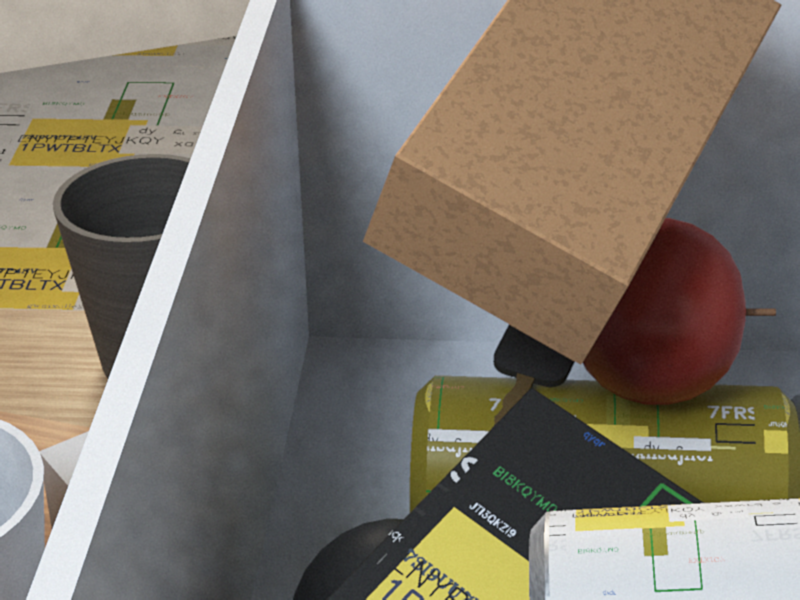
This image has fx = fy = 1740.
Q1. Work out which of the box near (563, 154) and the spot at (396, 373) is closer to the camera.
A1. the box near (563, 154)

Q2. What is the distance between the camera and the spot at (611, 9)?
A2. 556mm

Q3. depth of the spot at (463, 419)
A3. 587mm

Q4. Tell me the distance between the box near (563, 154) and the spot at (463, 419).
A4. 114mm

